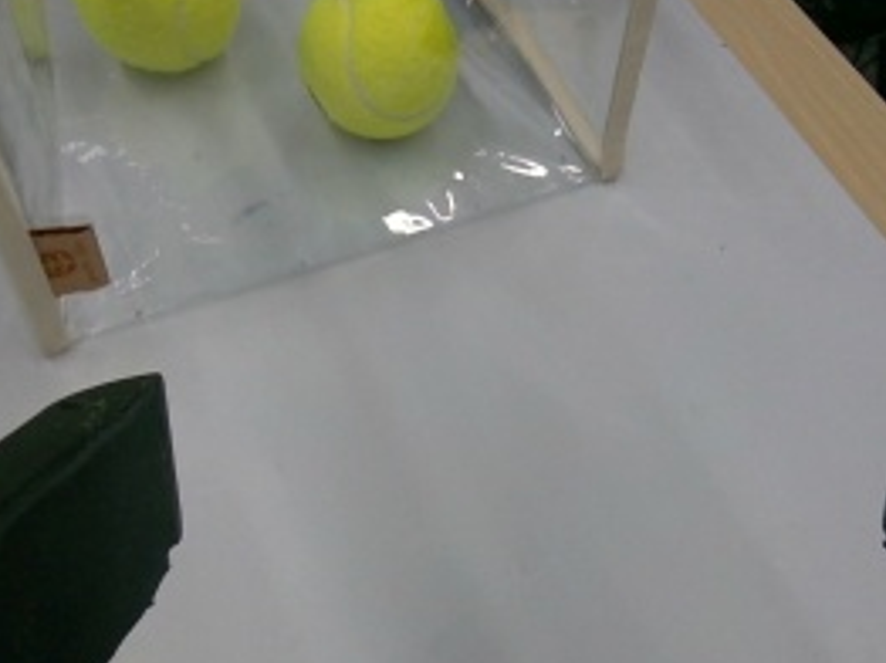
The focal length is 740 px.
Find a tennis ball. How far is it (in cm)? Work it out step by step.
Location: (377, 28)
Endpoints: (299, 54), (454, 54)
Apparent span = 454 - 299 = 155 px
True span ≈ 6.2 cm
Distance from the camera = focal length · true span / apparent span = 740 · 6.2 / 155 = 29.6 cm
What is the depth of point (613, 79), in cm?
30.4
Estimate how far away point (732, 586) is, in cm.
26.1
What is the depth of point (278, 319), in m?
0.281
